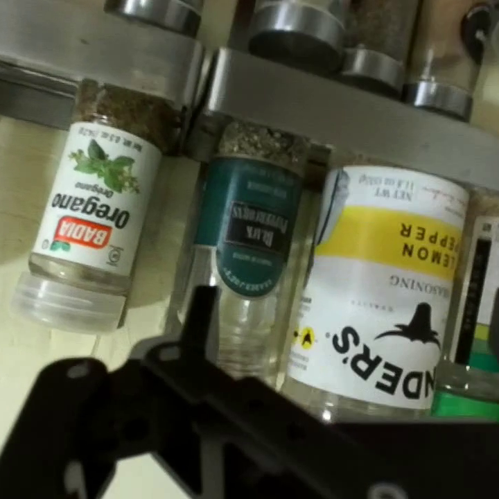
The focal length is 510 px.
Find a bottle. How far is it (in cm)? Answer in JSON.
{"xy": [73, 288], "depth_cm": 20.5}
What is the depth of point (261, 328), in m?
0.22
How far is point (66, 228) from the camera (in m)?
0.20
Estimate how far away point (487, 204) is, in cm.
25.0
